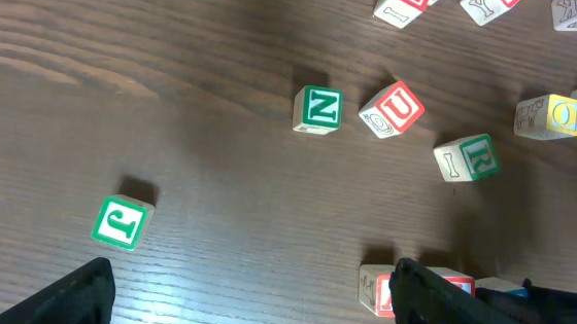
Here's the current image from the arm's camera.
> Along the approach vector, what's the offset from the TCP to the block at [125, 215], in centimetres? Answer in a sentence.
The along-axis distance from the fingertips to the block at [125, 215] works out to 11.3 centimetres.
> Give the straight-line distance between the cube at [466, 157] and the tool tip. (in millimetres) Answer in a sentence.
The gap between the jaw tips and the cube at [466, 157] is about 233 millimetres.
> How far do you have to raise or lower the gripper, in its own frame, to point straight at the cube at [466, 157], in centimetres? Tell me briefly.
Shift 3.8 centimetres down.
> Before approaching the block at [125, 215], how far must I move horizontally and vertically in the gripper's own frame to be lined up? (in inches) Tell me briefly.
The gripper should go 3.2 inches left and 2.3 inches down.
